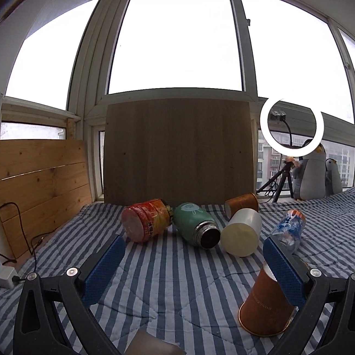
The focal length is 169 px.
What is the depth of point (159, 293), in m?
0.201
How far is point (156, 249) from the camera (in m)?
0.324
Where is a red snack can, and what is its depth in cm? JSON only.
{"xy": [146, 222], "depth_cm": 32.3}
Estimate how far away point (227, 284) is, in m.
0.224
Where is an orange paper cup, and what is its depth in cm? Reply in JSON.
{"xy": [265, 306], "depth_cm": 12.5}
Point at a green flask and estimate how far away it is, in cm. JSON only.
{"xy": [196, 227], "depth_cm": 31.3}
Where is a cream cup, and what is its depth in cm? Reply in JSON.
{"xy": [241, 234], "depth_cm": 28.8}
